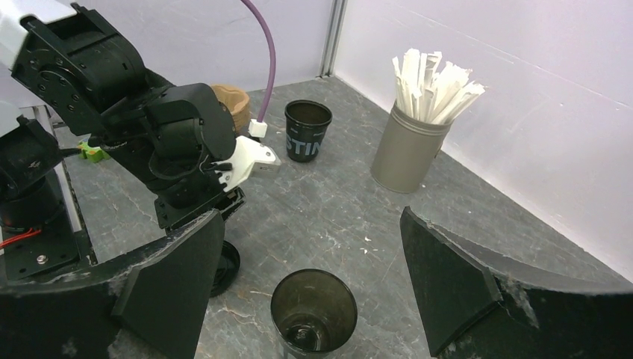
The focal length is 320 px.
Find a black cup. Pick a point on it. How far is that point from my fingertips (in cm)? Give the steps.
Where the fingertips would meet: pixel (311, 217), depth ≈ 15.0 cm
Black cup: pixel (313, 126), depth ≈ 56.8 cm
Forward = object depth − fingertip depth = 56.8 − 15.0 = 41.8 cm
Right of the fingertips ≈ -0.2 cm
Down from the fingertips ≈ -11.1 cm
Straight-line distance = √(forward² + right² + down²) = √(41.8² + (-0.2)² + (-11.1)²) = 43.2 cm
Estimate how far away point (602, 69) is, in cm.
52.8
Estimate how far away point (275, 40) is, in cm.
86.1
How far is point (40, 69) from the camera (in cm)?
24.5
